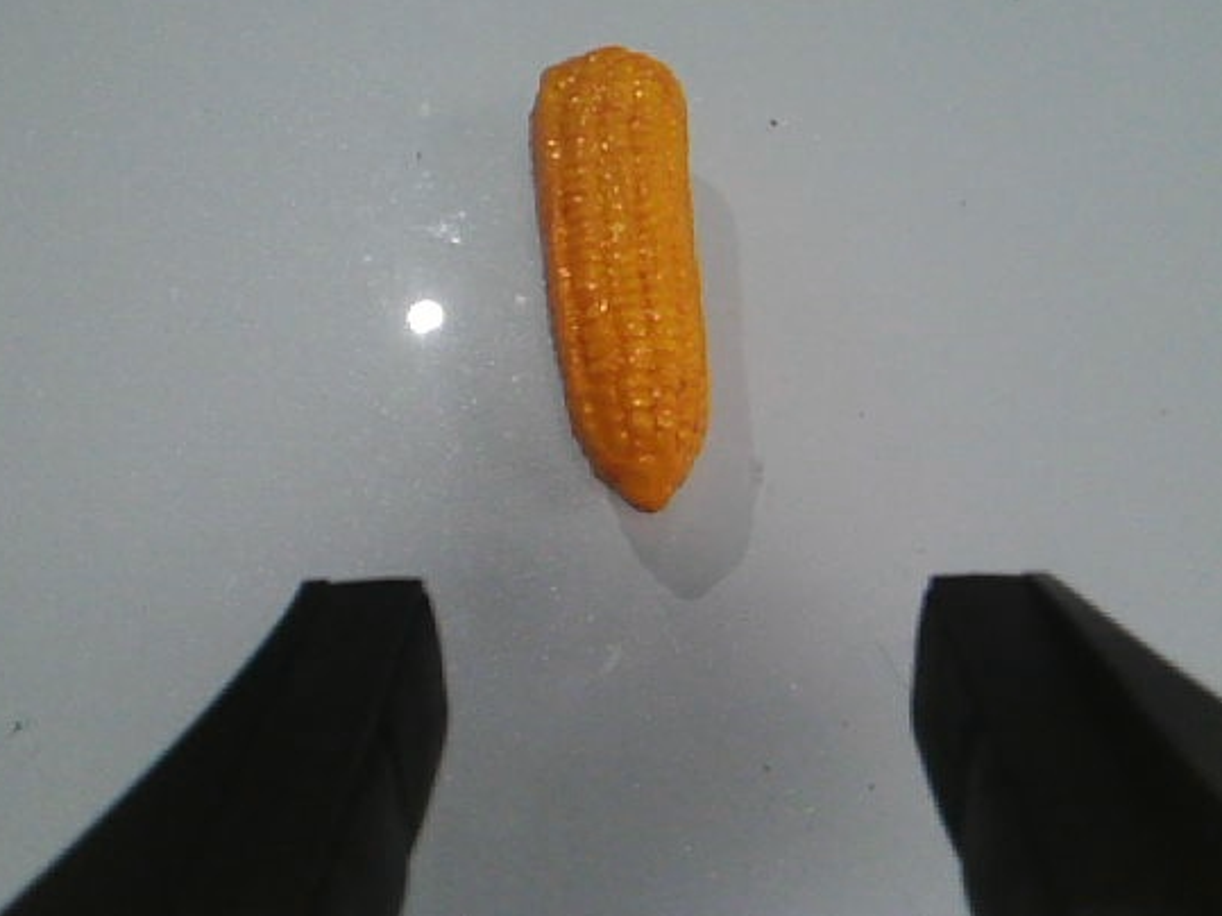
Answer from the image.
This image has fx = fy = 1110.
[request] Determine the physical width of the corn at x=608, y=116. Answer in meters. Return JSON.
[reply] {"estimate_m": 0.039}
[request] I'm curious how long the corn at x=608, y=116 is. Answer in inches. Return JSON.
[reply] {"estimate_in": 5.1}
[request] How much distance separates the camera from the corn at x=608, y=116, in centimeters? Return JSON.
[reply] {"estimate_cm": 30.2}
